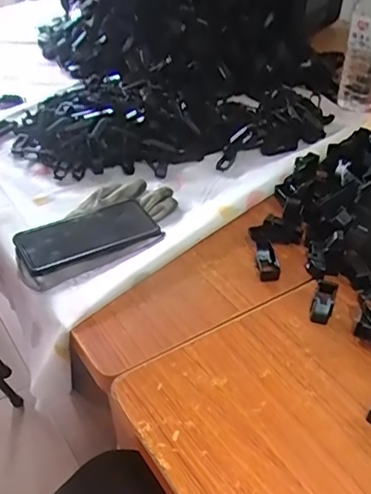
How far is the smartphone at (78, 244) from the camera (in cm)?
61.9
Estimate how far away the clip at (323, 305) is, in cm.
54.8
